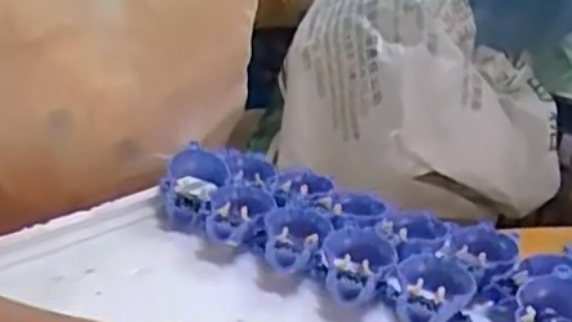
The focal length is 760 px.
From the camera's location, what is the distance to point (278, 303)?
0.619m

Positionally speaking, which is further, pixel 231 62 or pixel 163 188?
pixel 231 62

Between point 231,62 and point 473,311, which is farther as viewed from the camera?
point 231,62

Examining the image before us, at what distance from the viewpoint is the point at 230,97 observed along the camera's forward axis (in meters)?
0.986

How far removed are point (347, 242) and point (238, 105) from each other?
38.3 cm

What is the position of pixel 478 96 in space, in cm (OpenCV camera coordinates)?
(24.3, -8.2, 97.0)

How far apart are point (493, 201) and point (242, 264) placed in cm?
53.7

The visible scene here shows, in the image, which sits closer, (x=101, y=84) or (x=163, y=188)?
(x=163, y=188)

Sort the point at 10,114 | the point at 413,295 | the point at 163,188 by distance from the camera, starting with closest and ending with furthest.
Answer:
1. the point at 413,295
2. the point at 163,188
3. the point at 10,114

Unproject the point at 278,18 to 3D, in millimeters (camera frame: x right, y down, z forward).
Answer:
(-14, -245, 1298)

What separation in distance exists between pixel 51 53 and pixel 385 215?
41.5cm

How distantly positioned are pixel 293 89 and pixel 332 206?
1.077 ft

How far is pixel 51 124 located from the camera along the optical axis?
2.842 ft

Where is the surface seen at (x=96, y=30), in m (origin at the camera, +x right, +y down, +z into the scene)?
(-0.211, -0.145, 0.825)

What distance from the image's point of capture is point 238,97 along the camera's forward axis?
994 millimetres

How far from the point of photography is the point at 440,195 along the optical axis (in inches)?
41.92

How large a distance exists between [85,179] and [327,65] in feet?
1.186

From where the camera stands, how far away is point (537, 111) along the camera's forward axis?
1.043 metres

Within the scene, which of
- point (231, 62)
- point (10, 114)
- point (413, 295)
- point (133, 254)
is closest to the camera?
point (413, 295)

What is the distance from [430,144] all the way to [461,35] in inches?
8.35

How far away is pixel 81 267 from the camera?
612 millimetres

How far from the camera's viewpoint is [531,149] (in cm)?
107.0

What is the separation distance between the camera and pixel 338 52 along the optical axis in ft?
3.335
